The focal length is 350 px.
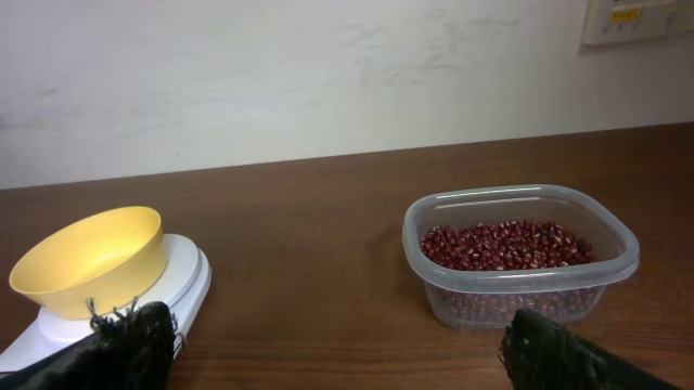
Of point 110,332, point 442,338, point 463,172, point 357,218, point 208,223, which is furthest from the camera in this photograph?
point 463,172

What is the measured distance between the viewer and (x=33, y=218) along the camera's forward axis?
56.6 centimetres

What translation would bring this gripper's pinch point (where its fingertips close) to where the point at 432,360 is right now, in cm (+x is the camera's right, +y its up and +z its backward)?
(6.7, -9.1, -17.1)

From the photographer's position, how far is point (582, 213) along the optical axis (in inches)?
11.50

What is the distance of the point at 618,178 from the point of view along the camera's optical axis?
1.476 feet

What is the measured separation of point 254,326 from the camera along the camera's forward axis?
31.5 centimetres

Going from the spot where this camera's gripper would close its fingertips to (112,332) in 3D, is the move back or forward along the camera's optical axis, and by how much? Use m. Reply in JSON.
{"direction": "back", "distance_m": 0.022}

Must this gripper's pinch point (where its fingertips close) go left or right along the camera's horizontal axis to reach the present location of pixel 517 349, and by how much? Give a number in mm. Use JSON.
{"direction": "right", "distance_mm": 45}

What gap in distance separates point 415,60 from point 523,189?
30.6 cm

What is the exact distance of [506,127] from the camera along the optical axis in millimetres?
591

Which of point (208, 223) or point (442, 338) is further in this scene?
point (208, 223)

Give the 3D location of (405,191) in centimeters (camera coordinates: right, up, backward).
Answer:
(8.5, 0.4, -49.1)

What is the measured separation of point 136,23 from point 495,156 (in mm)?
592

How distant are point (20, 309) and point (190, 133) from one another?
13.61 inches

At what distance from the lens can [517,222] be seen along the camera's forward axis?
1.066 feet

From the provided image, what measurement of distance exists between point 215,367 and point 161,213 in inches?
12.38

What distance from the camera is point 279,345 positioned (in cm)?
29.5

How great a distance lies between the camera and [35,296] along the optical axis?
263 mm

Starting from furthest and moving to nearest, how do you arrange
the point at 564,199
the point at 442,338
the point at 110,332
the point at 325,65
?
the point at 325,65
the point at 564,199
the point at 442,338
the point at 110,332

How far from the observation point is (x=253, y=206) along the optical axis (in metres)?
0.508

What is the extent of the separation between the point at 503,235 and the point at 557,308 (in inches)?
3.02

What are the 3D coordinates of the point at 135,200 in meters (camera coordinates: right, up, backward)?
(-0.342, -0.011, -0.574)

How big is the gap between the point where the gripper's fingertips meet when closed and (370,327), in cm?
21.9

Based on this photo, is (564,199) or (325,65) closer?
(564,199)

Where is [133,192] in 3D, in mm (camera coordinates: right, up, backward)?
(-362, 4, -604)

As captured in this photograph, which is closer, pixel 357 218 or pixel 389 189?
pixel 357 218

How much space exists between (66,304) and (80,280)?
0.074 metres
